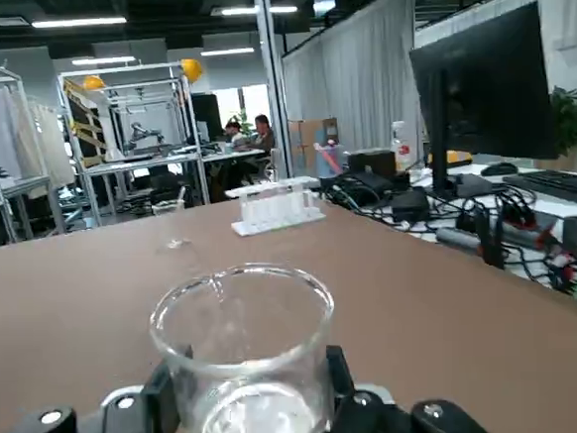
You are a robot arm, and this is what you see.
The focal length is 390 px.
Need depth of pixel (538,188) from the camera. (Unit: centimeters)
about 97.0 cm
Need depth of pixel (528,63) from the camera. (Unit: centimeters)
about 80.2 cm
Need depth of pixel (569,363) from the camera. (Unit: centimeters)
about 34.9 cm
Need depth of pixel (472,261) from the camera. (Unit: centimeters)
about 59.5 cm
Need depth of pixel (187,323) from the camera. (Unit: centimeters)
about 13.9 cm
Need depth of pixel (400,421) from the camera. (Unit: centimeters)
about 10.4 cm
